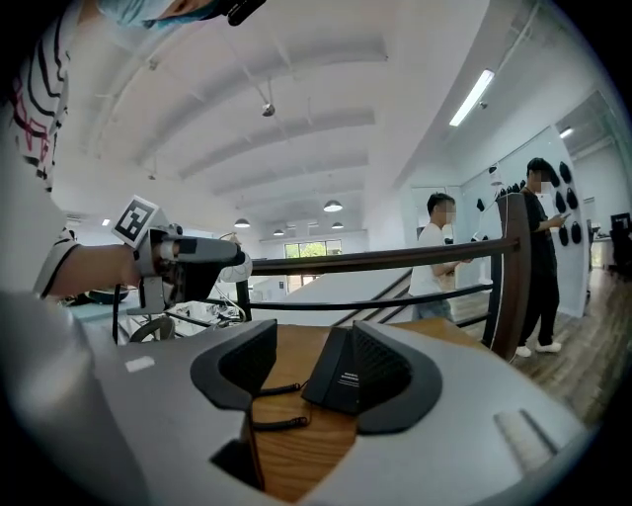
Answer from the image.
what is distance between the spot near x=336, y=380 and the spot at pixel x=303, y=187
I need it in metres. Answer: 5.56
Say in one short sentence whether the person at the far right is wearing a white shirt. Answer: No, the person at the far right is wearing a black shirt.
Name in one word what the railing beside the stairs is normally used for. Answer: Safety
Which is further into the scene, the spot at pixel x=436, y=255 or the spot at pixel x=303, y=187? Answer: spot at pixel x=303, y=187
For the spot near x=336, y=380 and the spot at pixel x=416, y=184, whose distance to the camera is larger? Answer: spot at pixel x=416, y=184
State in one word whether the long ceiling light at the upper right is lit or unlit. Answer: Lit
